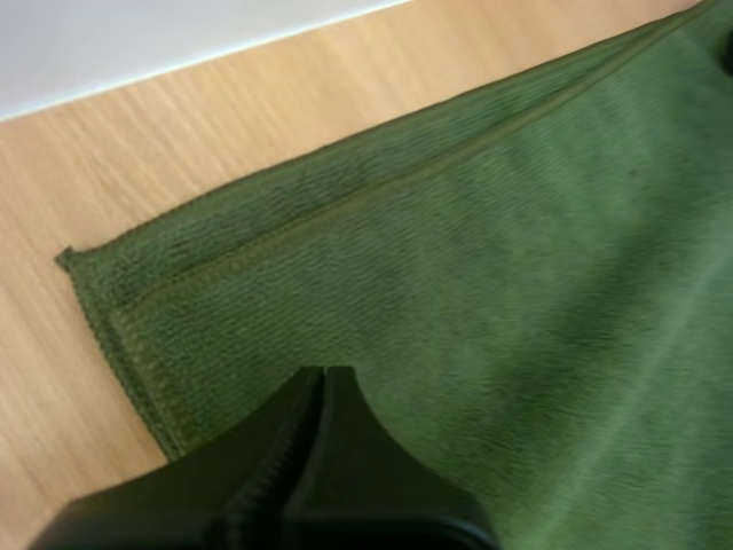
In this photo, of the spot at pixel (139,88) and the towel at pixel (378,172), the one closer to the camera is the spot at pixel (139,88).
In camera coordinates, the spot at pixel (296,337) has a depth of 5.7 inches.
The z-distance from the camera to the spot at pixel (596,205) is 8.0 inches.
The distance from the camera to the spot at pixel (71,242) is 4.8 inches.
The estimated depth of the spot at pixel (470,462) from the camera is 6.2 inches.
Of the spot at pixel (180,284) and the spot at pixel (635,102), the one in front from the camera's view is the spot at pixel (180,284).
As the crow flies, the towel at pixel (378,172) to the spot at pixel (180,284) is 3.2 inches.
